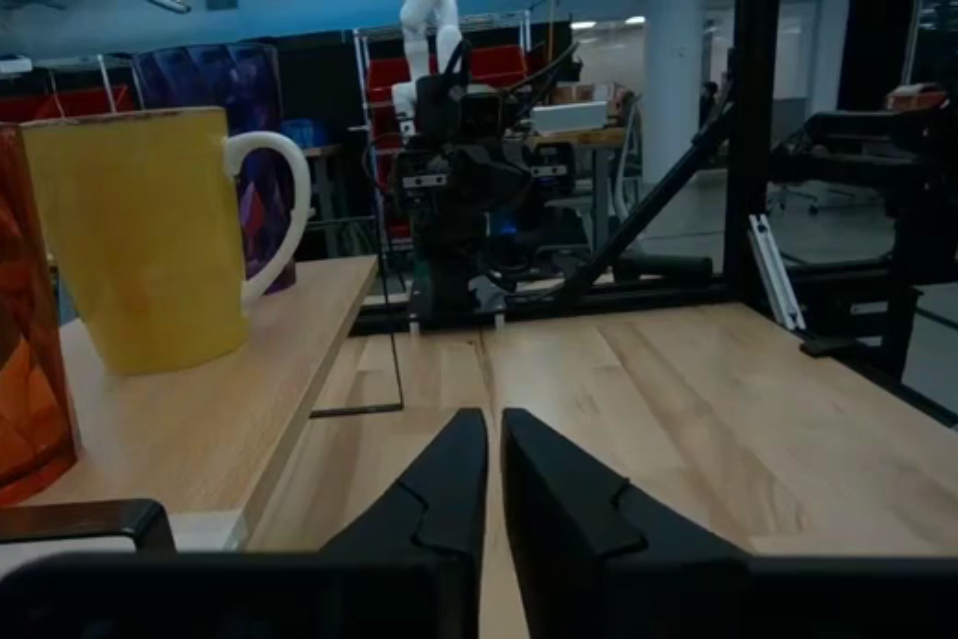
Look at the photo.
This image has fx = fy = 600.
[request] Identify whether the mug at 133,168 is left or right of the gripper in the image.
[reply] left
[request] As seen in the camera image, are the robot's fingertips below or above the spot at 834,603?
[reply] above
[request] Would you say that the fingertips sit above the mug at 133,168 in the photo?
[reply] no
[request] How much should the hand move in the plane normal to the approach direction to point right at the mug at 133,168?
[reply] left 14.4 centimeters, up 3.7 centimeters
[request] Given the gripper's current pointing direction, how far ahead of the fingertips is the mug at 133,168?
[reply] 16.4 centimeters
